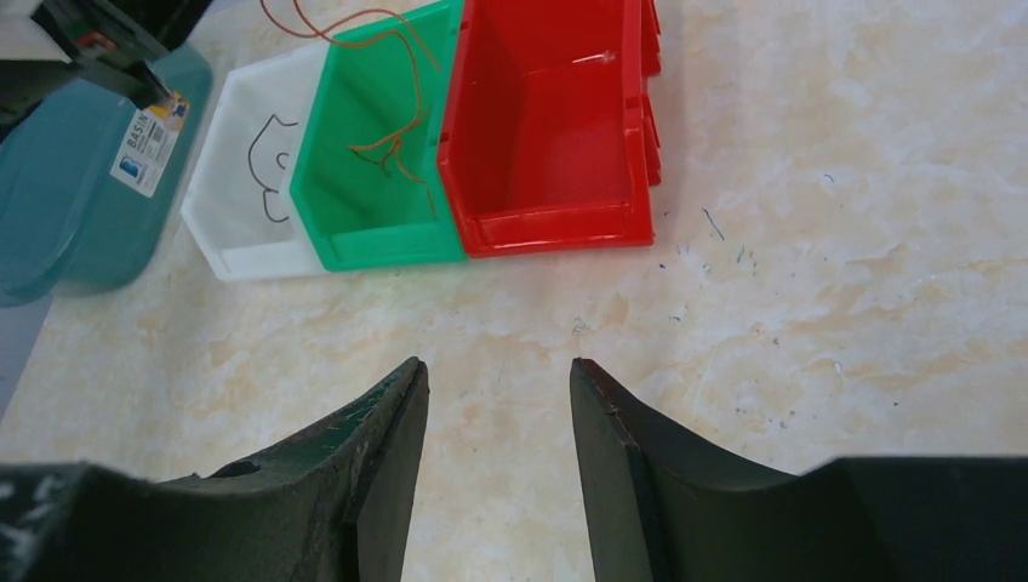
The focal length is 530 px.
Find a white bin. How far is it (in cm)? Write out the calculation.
Pixel: (223, 190)
Edges: (253, 279), (255, 64)
Span in the image = √((255 − 253)² + (279 − 64)²) = 215 px
True span ≈ 18.6 cm
Depth = focal length × true span / span in the image = 530 × 18.6 / 215 = 45.9 cm
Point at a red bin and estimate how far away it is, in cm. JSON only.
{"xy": [547, 138], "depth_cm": 38.3}
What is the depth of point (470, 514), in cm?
31.3
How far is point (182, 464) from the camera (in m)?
0.430
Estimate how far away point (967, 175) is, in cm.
26.5
